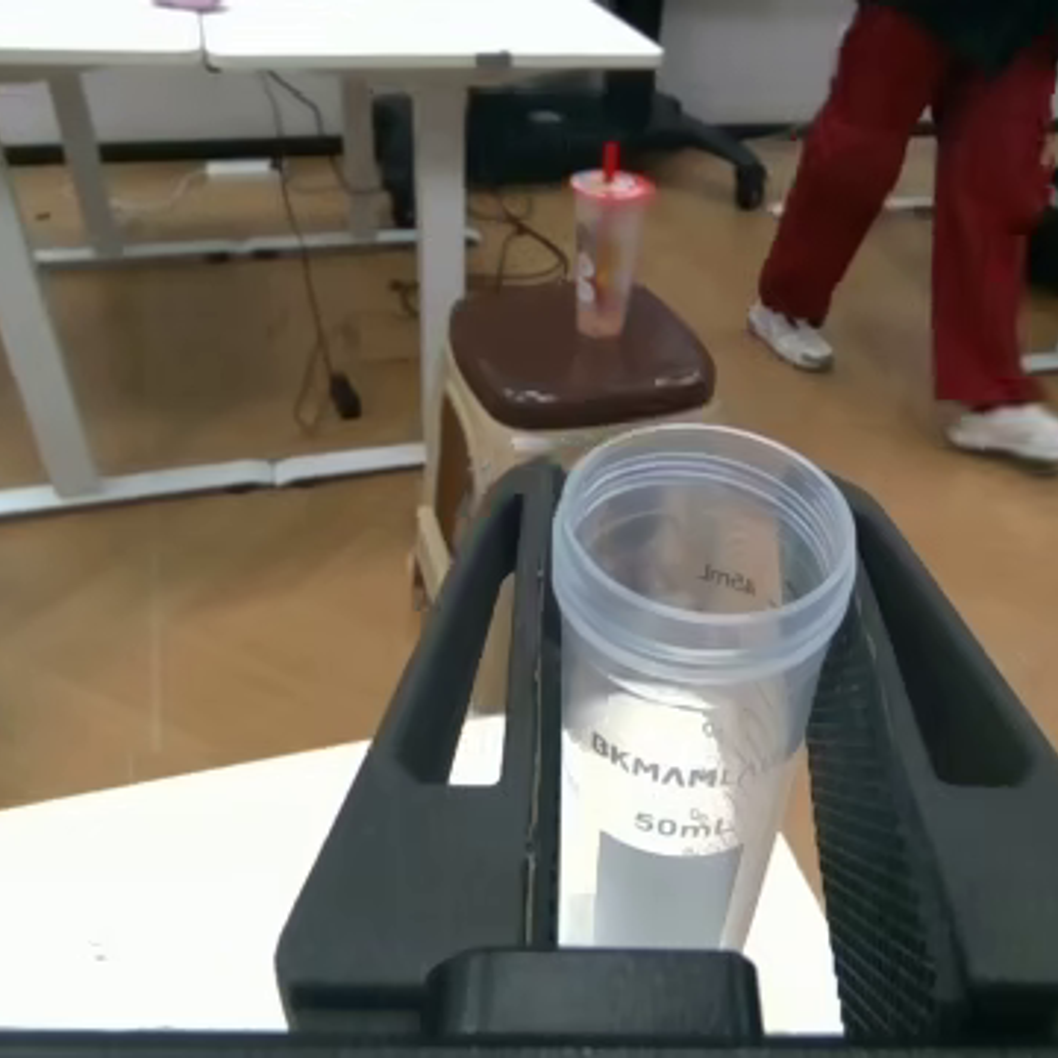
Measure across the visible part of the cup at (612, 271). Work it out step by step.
Actual size ≈ 18.2 cm
Edges: (612, 174), (612, 336)
Apparent size = 336 − 174 = 162 px
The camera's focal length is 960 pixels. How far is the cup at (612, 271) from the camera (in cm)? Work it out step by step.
Depth = focal length × actual size / apparent size = 960 × 18.2 / 162 = 107.9 cm
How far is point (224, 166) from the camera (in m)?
2.672
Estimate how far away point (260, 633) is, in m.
1.358
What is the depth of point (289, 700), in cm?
127.1
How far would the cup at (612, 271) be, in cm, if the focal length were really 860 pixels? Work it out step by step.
Depth = focal length × actual size / apparent size = 860 × 18.2 / 162 = 96.6 cm
